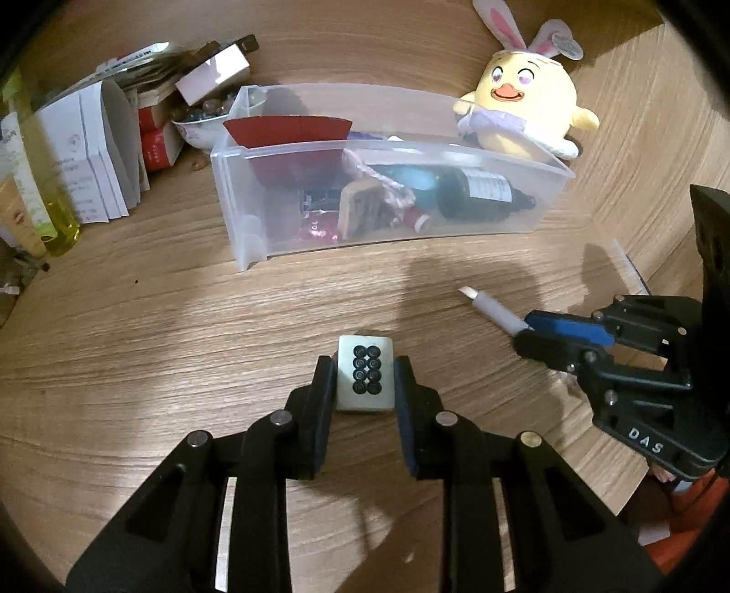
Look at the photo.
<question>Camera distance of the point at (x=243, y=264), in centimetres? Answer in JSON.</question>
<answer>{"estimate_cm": 15.7}</answer>
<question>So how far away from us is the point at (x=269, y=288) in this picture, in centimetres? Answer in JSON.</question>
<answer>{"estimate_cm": 15.6}</answer>
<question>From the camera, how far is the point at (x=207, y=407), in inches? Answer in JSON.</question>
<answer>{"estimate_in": 4.3}</answer>
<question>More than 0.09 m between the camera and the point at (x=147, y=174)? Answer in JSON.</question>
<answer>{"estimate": true}</answer>
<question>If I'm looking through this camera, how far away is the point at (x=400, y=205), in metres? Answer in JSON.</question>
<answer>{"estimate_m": 0.163}</answer>
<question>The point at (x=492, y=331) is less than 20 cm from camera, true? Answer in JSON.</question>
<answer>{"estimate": true}</answer>
